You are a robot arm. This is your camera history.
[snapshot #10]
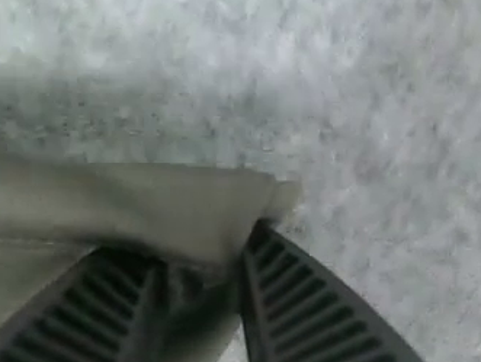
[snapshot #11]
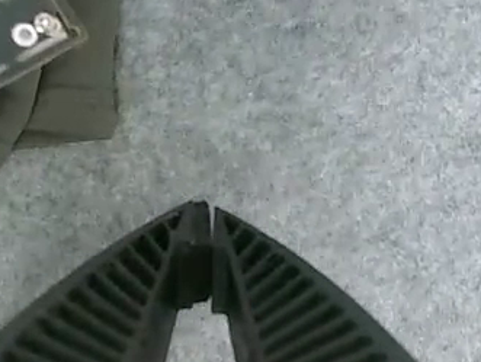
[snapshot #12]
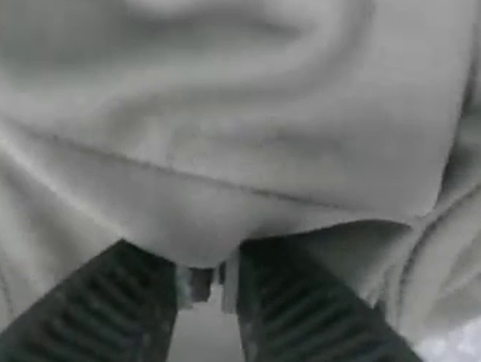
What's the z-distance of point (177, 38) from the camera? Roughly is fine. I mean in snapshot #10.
15cm.
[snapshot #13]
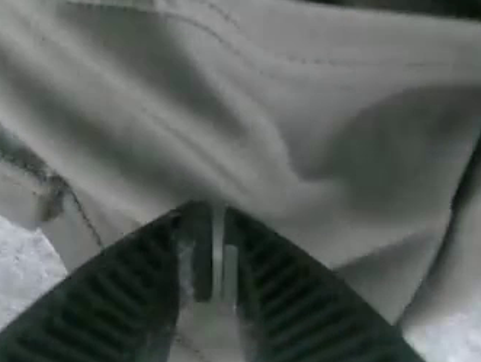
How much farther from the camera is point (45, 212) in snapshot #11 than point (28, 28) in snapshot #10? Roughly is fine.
11cm.
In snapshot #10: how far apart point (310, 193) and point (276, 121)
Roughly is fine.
2cm.
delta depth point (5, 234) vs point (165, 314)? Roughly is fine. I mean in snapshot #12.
4cm.
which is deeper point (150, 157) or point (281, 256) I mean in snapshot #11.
Point (150, 157).
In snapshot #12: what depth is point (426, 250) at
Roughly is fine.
12cm.
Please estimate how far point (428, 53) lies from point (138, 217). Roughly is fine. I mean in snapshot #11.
14cm.
